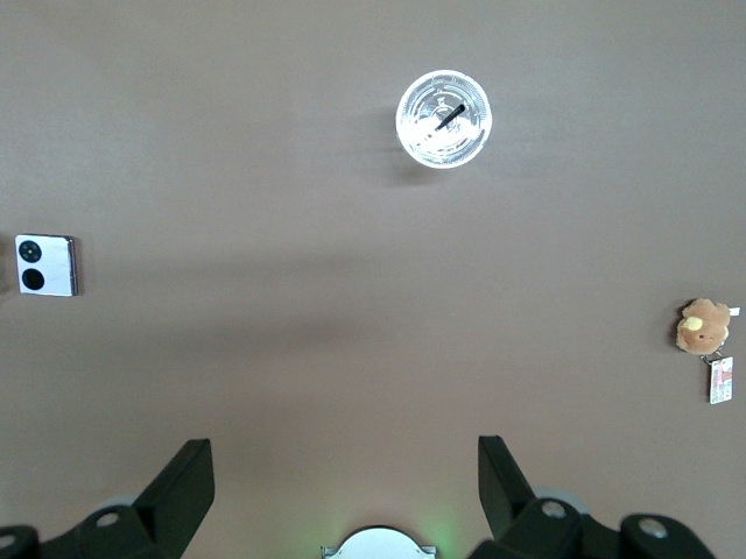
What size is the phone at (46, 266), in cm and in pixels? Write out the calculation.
True size: about 8.7 cm
Opposite edges: (46, 234), (46, 295)
Size in pixels = 295 - 234 = 61 px
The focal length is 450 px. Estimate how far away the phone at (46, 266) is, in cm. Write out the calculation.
Distance = focal length * true size / size in pixels = 450 * 8.7 / 61 = 64.2 cm
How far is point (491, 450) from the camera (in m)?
0.139
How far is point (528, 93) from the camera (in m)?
0.577
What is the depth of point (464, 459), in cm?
69.0
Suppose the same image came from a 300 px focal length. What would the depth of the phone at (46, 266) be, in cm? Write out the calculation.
Distance = focal length * true size / size in pixels = 300 * 8.7 / 61 = 42.8 cm
